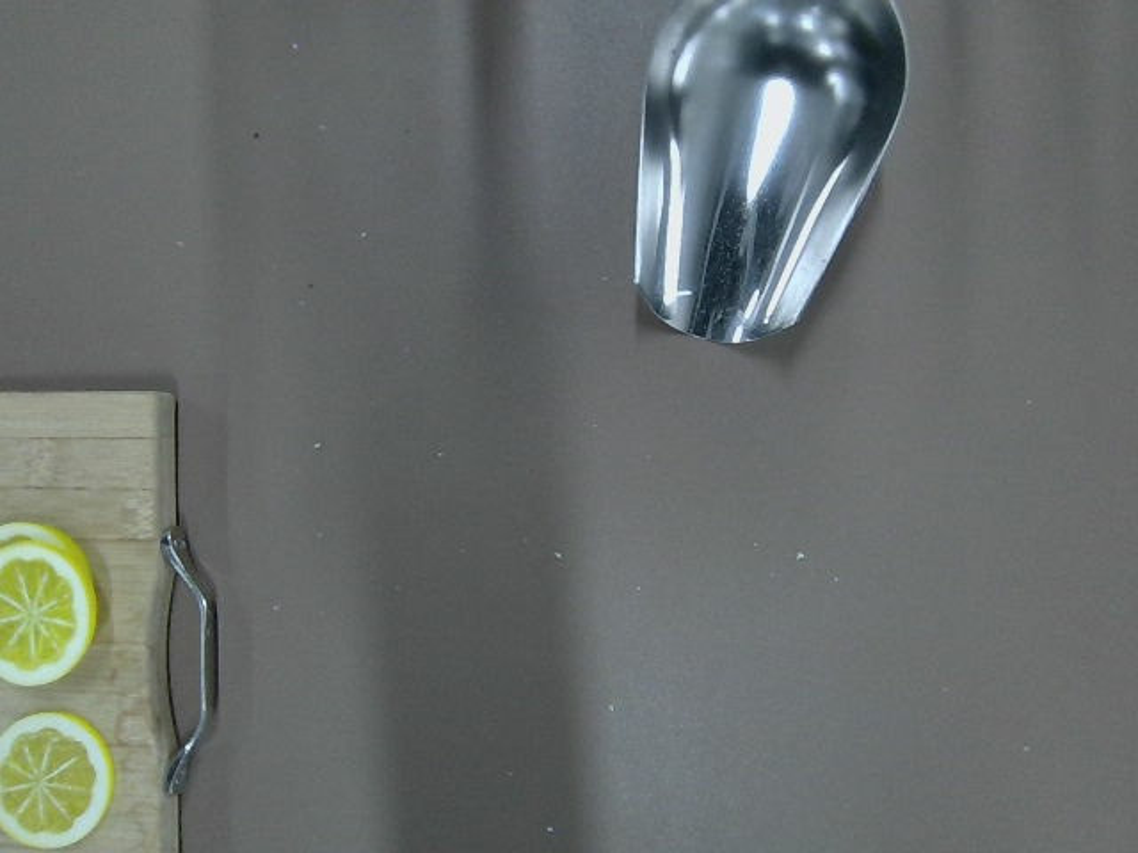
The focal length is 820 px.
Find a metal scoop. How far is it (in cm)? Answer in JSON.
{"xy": [769, 160], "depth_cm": 32.7}
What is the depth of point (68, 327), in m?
0.381
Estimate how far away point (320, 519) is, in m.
0.371
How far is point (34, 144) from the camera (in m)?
0.383
